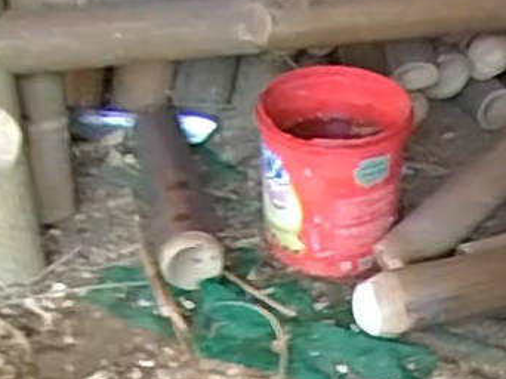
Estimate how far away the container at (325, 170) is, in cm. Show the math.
Edge pixels: (334, 64), (334, 278)
Actual span ≈ 20.5 cm
Span in pixels = 278 - 64 = 214 px
Focal length ≈ 850 px
Distance from the camera = focal length * actual span / span in pixels = 850 * 20.5 / 214 = 81.4 cm
